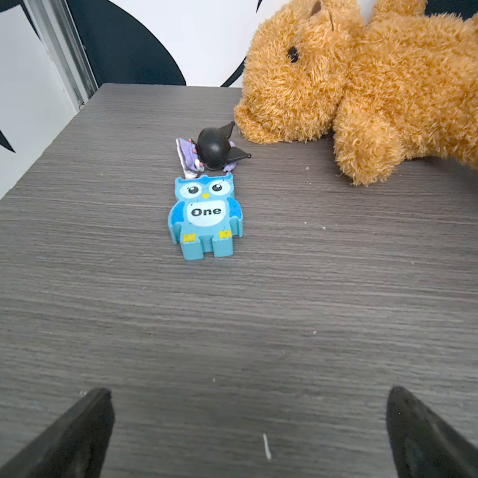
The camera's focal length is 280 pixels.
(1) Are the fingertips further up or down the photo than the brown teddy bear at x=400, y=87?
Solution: Down
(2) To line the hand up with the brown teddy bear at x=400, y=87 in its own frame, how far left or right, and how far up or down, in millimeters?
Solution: Right by 129 mm; up by 90 mm
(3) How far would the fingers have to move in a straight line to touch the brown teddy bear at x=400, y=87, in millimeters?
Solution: About 254 mm
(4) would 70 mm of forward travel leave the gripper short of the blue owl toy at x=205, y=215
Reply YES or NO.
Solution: YES
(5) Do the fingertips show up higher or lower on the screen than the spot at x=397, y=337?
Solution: Lower
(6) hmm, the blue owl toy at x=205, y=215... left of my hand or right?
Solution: Left
